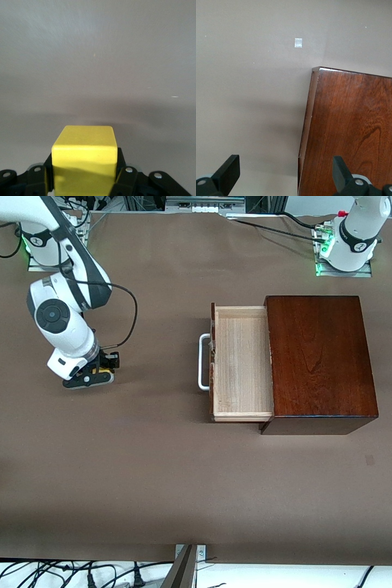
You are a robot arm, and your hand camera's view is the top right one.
> By how much should the gripper move forward to bring its tips level with the box located at 364,130? No need to be exact.
roughly 20 cm
> How far to the side of the end effector does the box located at 364,130 lie? No need to be exact.
right 17 cm
